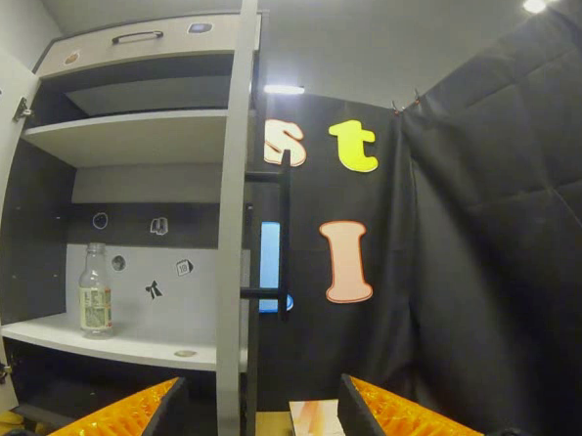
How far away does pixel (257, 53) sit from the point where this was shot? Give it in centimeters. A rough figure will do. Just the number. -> 52
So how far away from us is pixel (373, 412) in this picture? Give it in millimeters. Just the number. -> 101
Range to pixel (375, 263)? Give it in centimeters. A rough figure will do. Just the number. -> 108
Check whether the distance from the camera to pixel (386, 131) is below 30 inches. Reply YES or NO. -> NO
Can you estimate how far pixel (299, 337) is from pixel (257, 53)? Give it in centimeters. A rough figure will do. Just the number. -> 91
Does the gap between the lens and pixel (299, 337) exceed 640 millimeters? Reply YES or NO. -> YES
